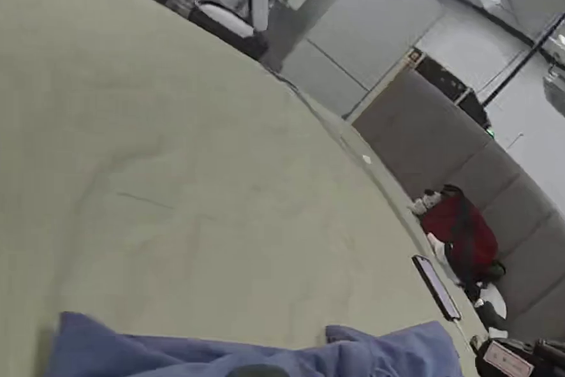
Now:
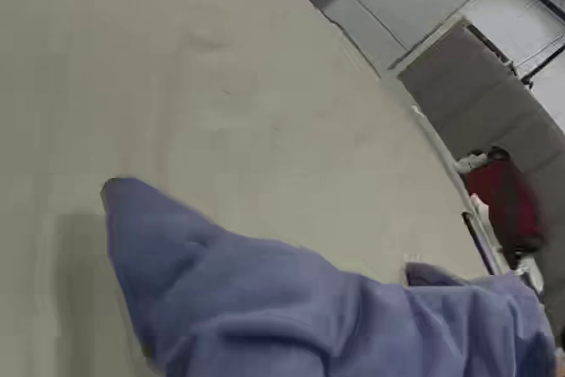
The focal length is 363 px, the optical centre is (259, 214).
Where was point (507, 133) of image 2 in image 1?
[459, 168]
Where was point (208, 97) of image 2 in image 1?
[144, 209]
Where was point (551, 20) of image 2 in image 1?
[507, 40]
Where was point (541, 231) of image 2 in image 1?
[499, 259]
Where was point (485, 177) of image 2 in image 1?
[440, 215]
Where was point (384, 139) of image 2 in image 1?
[324, 202]
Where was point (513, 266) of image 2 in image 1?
[474, 298]
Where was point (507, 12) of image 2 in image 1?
[463, 39]
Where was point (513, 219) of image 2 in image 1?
[470, 252]
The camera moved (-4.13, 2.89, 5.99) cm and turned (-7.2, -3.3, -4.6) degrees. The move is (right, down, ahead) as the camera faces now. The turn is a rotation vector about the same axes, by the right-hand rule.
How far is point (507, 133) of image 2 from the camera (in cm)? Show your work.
In image 1: (459, 168)
Lens distortion: too large to triangulate
Estimated depth ≈ 93.9 cm
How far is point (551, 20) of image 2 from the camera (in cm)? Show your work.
In image 1: (507, 40)
Lens distortion: too large to triangulate
Estimated depth ≈ 474.1 cm
